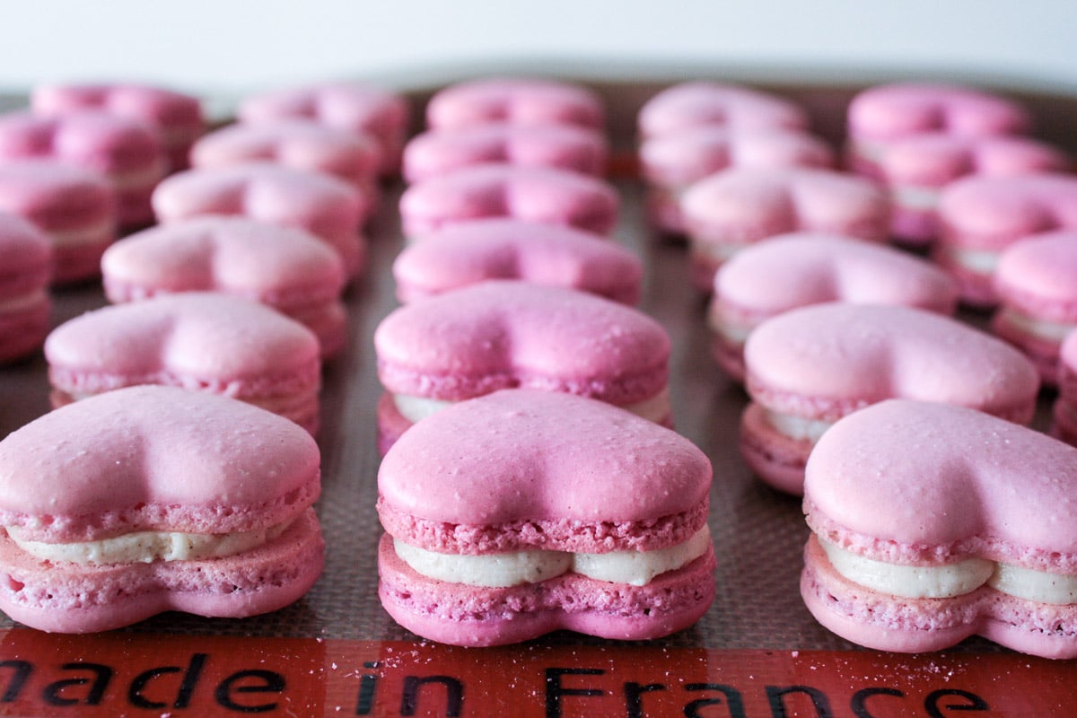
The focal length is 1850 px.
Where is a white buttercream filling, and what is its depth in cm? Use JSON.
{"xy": [553, 563], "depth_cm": 26.3}
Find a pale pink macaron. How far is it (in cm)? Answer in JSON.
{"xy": [545, 524], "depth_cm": 25.8}
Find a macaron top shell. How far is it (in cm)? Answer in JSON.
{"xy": [543, 473], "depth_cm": 25.9}
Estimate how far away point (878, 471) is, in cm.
26.4
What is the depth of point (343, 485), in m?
0.310
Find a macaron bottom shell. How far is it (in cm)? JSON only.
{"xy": [543, 605], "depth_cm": 26.3}
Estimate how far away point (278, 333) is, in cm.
31.2
